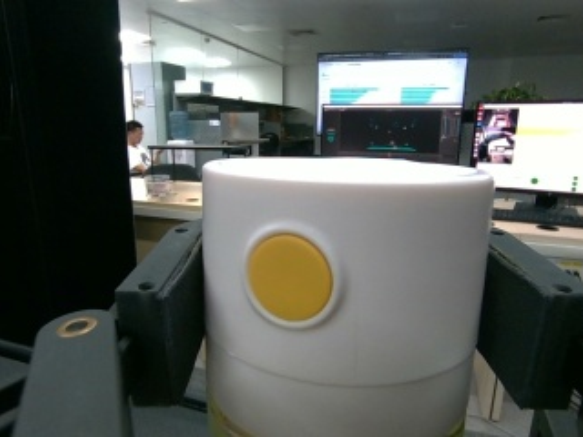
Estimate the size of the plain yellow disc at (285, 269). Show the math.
Actual size: about 1.5 cm
Edges: (269, 235), (309, 317)
Apparent size = sqrt((309 - 269)^2 + (317 - 235)^2) = 91 px
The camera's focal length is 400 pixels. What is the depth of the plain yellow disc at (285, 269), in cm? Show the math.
Distance = focal length * actual size / apparent size = 400 * 1.5 / 91 = 6.6 cm
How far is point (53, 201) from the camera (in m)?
1.191
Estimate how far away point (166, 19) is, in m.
4.503
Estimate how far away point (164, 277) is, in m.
0.074
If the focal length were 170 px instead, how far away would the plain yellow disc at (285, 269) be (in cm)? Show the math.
Distance = focal length * actual size / apparent size = 170 * 1.5 / 91 = 2.8 cm
